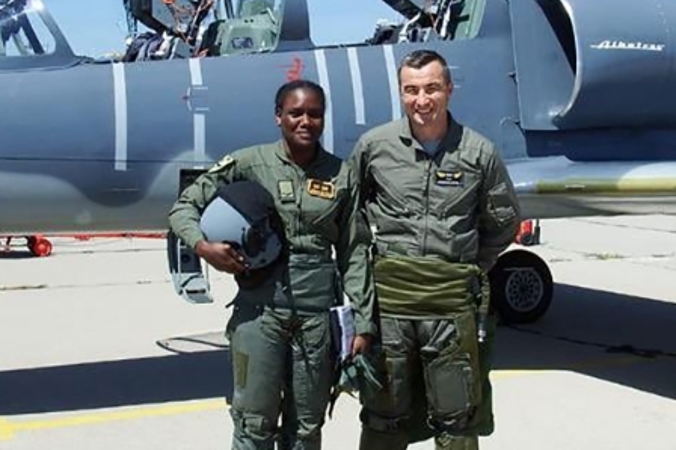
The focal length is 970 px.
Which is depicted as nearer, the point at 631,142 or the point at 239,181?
the point at 239,181

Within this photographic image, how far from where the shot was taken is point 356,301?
3.58 metres

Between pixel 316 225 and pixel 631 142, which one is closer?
pixel 316 225

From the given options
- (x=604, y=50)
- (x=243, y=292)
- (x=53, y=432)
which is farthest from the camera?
(x=604, y=50)

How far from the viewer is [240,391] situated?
3418 millimetres

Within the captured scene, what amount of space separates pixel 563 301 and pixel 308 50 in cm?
475

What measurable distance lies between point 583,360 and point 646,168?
5.63 ft

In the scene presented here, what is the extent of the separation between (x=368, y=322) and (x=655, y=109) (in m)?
4.11

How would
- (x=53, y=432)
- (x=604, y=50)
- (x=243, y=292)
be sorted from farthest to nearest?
(x=604, y=50)
(x=53, y=432)
(x=243, y=292)

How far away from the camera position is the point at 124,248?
46.1 ft

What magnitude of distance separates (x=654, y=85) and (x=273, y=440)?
4455mm

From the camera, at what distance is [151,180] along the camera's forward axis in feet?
17.9

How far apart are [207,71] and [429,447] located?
8.07 feet

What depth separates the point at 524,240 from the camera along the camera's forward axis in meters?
14.2

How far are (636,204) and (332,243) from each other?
134 inches

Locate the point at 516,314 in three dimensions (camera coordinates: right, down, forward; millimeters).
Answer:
(1547, 779, 8525)

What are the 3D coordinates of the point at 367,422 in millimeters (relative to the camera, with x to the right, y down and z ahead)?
(113, 767, 3790)

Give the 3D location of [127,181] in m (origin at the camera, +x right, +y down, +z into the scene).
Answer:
(-1.19, -0.24, 5.40)

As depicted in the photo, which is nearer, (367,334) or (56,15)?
(367,334)

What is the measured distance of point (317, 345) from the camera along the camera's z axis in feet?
11.3

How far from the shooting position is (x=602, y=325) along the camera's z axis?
8.50 metres

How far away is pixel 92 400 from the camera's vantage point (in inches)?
226

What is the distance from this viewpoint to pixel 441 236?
364 centimetres
